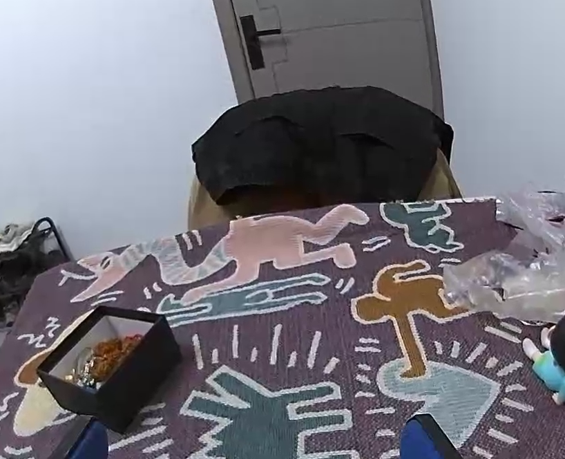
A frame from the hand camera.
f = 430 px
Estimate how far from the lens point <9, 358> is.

About 0.5m

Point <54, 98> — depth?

About 1.7m

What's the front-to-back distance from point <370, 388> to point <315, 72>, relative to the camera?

About 1.4m

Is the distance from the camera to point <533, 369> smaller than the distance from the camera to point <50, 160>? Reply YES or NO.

YES

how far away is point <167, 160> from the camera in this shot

About 1.9m

